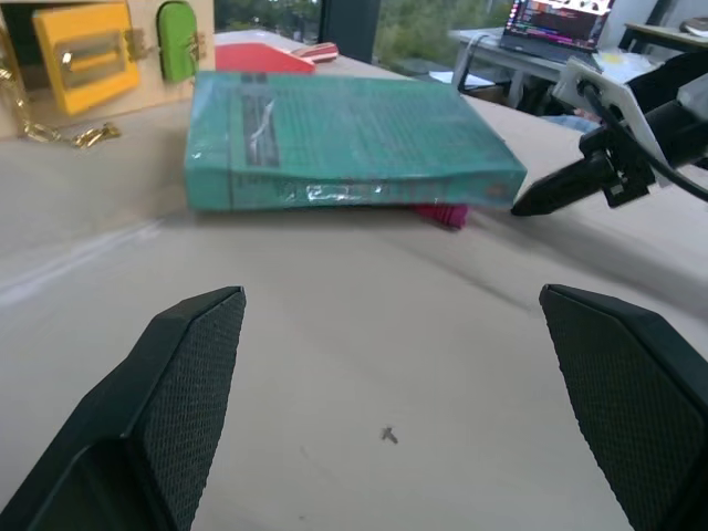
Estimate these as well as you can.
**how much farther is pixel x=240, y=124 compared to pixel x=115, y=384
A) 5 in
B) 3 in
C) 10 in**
C

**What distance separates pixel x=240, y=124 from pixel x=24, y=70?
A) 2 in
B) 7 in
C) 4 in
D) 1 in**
B

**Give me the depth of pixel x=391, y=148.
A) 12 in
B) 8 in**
A

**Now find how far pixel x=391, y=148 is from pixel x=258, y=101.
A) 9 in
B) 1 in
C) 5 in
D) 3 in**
C

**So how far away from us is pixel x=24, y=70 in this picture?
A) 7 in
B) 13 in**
B

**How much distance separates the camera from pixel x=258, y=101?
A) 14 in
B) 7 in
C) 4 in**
A

